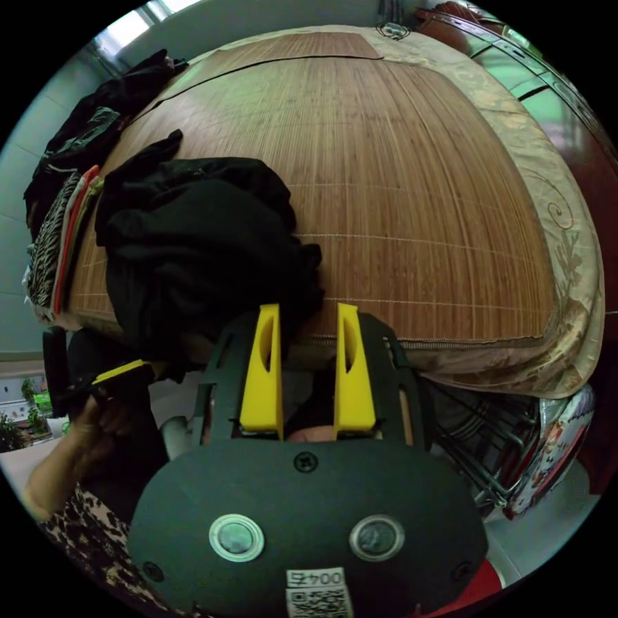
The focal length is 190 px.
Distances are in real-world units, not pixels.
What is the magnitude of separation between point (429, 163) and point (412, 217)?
13.6 cm

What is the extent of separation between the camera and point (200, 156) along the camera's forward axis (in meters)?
0.297

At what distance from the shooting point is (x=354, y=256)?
240 mm

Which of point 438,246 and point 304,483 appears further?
point 438,246

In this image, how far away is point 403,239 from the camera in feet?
0.773

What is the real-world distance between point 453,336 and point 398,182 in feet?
0.784

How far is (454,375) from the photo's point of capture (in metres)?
0.296

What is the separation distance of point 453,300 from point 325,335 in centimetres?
17.8

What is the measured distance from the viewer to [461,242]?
222mm

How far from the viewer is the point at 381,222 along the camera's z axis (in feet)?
0.793

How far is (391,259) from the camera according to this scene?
0.234m

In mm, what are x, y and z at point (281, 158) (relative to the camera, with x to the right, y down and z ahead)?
(-48, -255, 274)

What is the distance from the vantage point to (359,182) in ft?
0.827

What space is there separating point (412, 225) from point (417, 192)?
6.6cm

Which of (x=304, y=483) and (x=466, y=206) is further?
(x=466, y=206)

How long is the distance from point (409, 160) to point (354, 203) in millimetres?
146

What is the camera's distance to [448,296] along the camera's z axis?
8.61 inches

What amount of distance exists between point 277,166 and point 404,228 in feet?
0.734

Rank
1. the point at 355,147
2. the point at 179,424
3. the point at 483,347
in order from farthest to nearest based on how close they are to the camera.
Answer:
the point at 179,424 → the point at 355,147 → the point at 483,347

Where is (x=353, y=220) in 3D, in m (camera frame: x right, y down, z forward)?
(0.060, -0.122, 0.246)

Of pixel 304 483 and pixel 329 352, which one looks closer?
pixel 304 483

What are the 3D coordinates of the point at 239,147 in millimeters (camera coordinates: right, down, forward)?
(-134, -311, 288)

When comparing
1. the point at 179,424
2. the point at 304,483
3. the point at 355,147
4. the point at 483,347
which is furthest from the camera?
the point at 179,424
